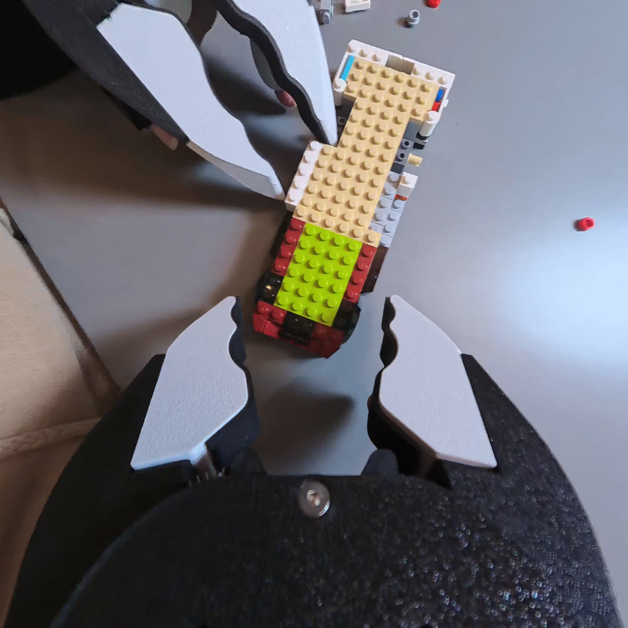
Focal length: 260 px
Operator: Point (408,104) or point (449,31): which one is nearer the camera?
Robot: point (408,104)
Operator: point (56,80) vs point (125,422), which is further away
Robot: point (56,80)
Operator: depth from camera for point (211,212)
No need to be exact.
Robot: 17 cm
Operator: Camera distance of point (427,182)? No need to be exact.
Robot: 17 cm
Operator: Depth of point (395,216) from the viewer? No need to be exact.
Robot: 15 cm
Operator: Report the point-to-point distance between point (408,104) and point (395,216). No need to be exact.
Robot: 6 cm
